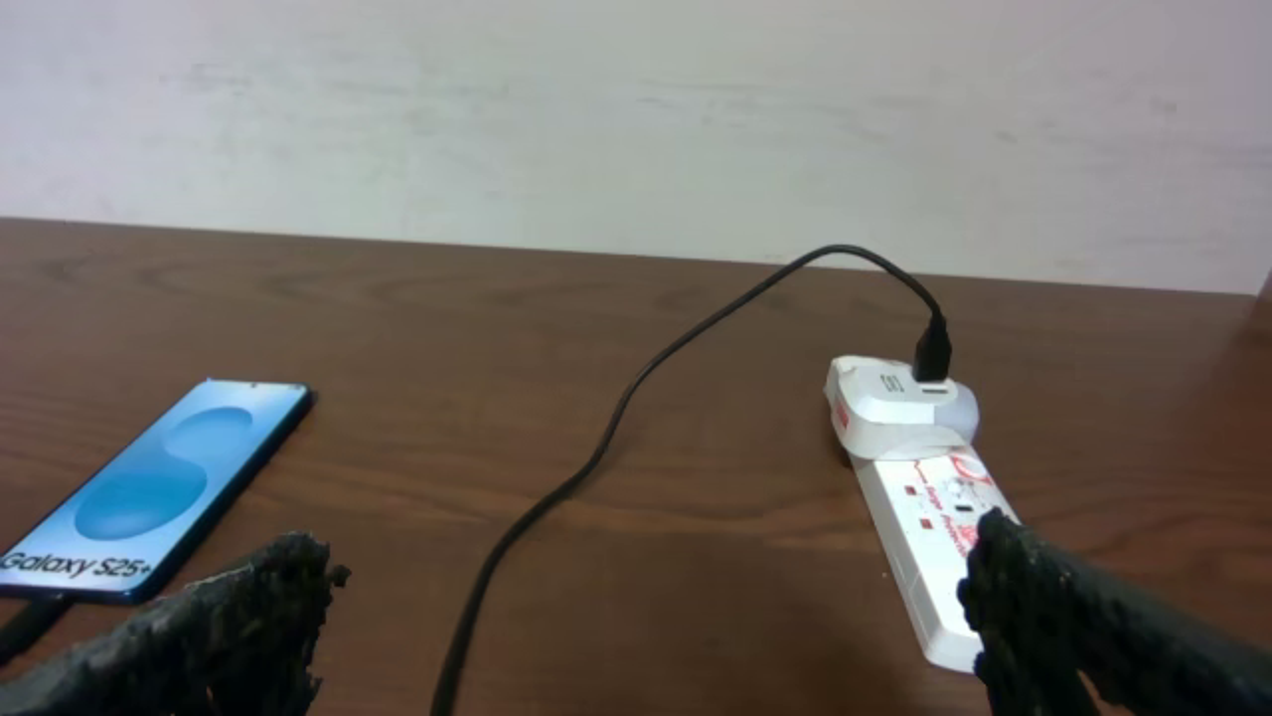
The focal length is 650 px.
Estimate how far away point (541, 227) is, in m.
0.614
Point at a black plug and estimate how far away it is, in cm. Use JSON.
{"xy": [935, 349], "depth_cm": 35.3}
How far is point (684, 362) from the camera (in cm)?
45.6
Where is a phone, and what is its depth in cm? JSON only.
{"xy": [104, 553], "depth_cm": 28.5}
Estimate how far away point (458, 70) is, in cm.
54.6
